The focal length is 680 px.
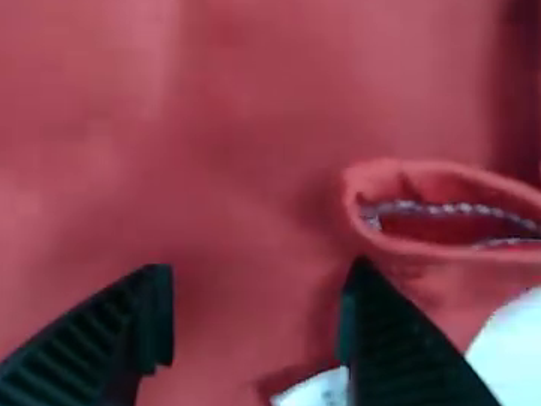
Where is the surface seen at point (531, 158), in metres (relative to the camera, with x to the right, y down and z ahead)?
(0.051, -0.009, 0.138)

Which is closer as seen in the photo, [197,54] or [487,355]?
[197,54]

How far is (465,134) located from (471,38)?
0.018 metres

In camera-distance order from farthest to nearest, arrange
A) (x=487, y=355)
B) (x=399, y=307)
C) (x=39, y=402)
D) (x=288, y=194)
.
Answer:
(x=487, y=355) > (x=288, y=194) > (x=399, y=307) > (x=39, y=402)

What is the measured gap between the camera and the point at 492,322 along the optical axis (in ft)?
0.590

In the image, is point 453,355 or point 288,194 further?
point 288,194

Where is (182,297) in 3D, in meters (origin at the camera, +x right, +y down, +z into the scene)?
(-0.019, 0.020, 0.146)

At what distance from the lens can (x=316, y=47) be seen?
125 millimetres

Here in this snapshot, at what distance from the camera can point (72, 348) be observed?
10.5 centimetres

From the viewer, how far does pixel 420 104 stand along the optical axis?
13.2 cm

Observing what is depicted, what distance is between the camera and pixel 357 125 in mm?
132

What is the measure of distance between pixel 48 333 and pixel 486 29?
0.094m

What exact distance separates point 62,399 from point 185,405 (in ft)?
0.231

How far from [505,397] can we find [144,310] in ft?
0.396

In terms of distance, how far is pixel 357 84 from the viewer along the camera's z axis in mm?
128

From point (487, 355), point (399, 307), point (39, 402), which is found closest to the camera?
point (39, 402)

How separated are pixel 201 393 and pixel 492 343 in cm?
7.8

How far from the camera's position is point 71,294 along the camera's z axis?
5.60 inches

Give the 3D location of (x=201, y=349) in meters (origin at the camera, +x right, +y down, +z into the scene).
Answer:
(-0.016, 0.033, 0.153)

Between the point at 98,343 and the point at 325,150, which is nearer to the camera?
the point at 98,343

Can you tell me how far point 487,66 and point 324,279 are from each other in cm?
5.3

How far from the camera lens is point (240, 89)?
0.129 m

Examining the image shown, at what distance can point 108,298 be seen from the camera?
11.7cm
